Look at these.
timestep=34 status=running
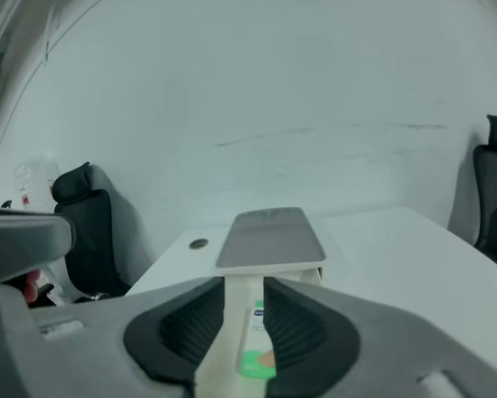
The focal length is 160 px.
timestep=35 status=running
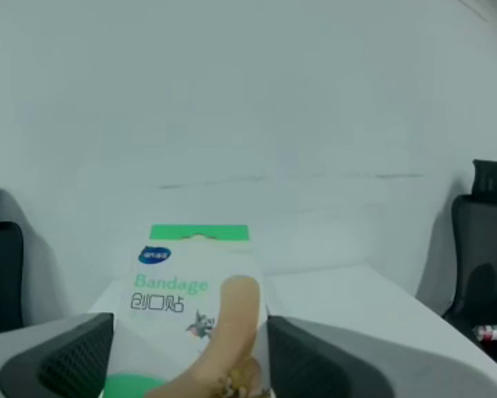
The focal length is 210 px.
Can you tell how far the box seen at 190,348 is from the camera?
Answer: 0.071 m.
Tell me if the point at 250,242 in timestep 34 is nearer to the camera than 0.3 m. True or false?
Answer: False.
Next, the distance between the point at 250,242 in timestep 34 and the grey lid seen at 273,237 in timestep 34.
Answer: 0.051 m.
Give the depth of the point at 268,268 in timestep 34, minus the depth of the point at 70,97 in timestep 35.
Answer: -0.230 m.
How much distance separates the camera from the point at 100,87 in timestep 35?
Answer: 0.519 m.
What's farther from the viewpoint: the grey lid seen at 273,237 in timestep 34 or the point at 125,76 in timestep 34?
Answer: The point at 125,76 in timestep 34.
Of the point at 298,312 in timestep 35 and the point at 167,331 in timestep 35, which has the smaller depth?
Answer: The point at 167,331 in timestep 35.
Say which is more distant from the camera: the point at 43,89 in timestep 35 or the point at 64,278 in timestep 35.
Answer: The point at 64,278 in timestep 35.
